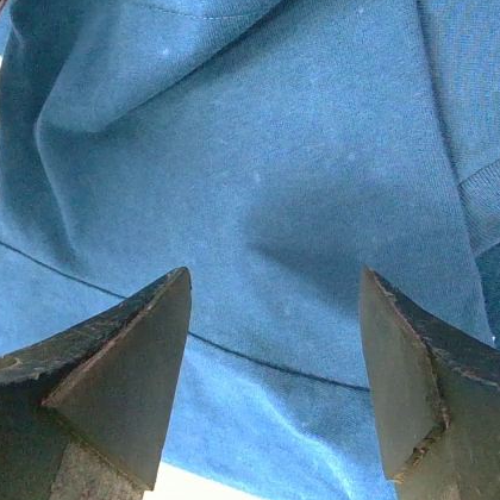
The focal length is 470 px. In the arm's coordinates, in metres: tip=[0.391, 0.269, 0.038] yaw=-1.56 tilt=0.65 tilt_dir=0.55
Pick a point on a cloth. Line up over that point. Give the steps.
Cloth: at (275, 117)
Where the gripper would land: (293, 259)
Error right in the image ≈ -0.006 m
Error up in the image ≈ 0.049 m
Image right, in the arm's axes = (cos(yaw), sin(yaw)) = (cos(-1.56), sin(-1.56)) = (0.011, -1.000)
Image up, in the arm's axes = (-sin(yaw), cos(yaw)) = (1.000, 0.011)
Move = error right * image right + error up * image up = -0.006 * (0.011, -1.000) + 0.049 * (1.000, 0.011) = (0.049, 0.007) m
Goal = tip + move = (0.391, 0.269) + (0.049, 0.007) = (0.440, 0.276) m
Distance to move = sqrt(0.049^2 + 0.007^2) = 0.049 m
Already lined up (within 0.02 m)? 0.049 >= 0.02, so no
